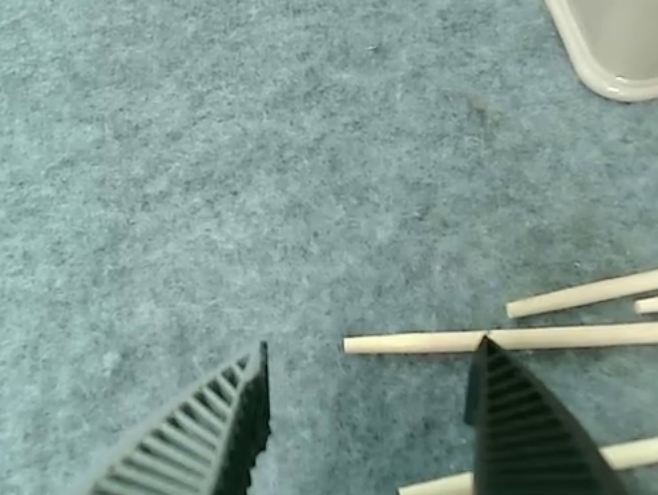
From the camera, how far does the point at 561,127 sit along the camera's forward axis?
17.7cm

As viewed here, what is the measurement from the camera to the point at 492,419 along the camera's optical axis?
0.101 meters

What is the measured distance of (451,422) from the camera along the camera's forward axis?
0.150 meters

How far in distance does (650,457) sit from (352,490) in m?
0.069

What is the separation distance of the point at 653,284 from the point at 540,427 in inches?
3.06

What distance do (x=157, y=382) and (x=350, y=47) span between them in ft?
0.380

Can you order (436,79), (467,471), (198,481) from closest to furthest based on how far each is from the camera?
(198,481) → (467,471) → (436,79)

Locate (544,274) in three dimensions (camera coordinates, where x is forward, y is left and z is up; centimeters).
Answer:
(16.2, -5.7, -0.7)

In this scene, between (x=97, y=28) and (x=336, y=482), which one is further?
(x=97, y=28)

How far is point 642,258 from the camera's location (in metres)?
0.162

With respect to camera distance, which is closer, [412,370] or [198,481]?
[198,481]

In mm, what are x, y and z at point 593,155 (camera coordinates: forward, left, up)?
(173, -75, 26)

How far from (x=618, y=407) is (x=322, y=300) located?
77 mm

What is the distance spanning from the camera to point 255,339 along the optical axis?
0.158 meters

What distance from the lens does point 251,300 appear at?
0.162 m

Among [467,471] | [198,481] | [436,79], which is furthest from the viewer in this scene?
[436,79]

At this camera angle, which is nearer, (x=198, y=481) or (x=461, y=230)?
(x=198, y=481)

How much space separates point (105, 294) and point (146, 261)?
0.014 metres

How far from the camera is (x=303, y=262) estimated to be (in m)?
0.165

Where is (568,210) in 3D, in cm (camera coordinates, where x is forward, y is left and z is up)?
(16.8, -6.6, 1.0)

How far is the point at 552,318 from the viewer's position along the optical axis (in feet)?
0.513

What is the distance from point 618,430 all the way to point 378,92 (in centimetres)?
11.2

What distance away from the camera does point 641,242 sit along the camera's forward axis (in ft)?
0.538
